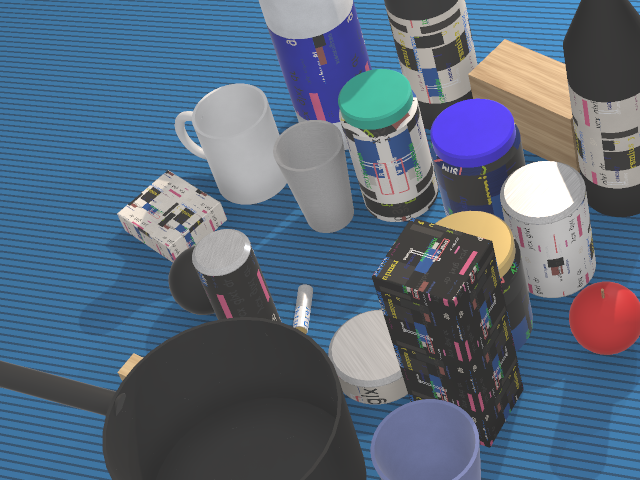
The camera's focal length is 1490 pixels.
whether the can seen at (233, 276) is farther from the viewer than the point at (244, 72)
No

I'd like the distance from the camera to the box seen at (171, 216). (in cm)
Around 149 centimetres

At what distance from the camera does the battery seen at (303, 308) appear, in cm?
Around 139 centimetres

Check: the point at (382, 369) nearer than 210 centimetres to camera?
Yes

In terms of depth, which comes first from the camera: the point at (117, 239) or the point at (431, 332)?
The point at (431, 332)

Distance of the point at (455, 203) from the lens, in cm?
Around 135 centimetres

